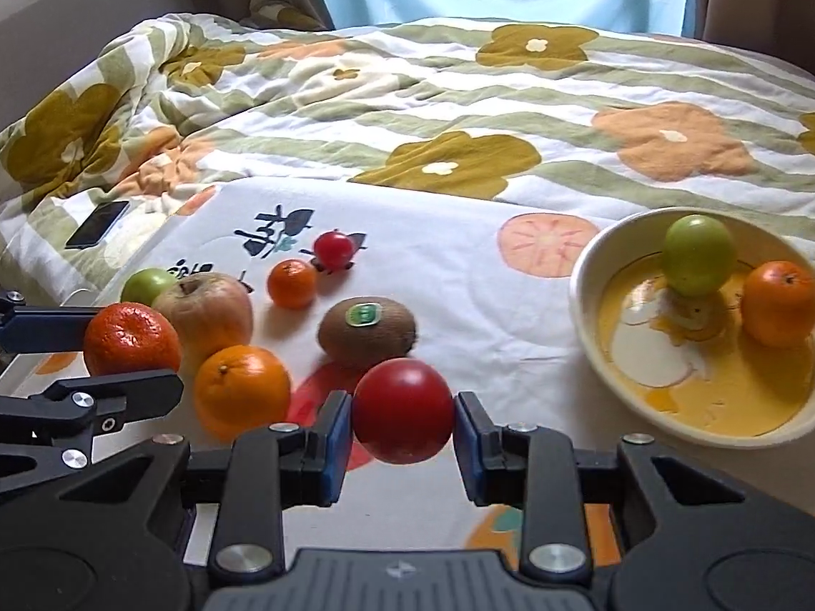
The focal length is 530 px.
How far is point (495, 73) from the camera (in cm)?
106.2
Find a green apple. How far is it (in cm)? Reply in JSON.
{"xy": [698, 253], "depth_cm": 30.1}
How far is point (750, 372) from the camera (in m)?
0.274
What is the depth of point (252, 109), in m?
1.124
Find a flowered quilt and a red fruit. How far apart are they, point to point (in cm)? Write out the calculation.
Flowered quilt: at (575, 120), depth ≈ 86.1 cm
Red fruit: at (404, 407), depth ≈ 13.0 cm
Offset across the image ≈ 43.6 cm
Depth offset = 86.1 − 13.0 = 73.1 cm
Total distance = √(offset across the image² + depth offset²) = √(43.6² + 73.1²) = 85.1 cm
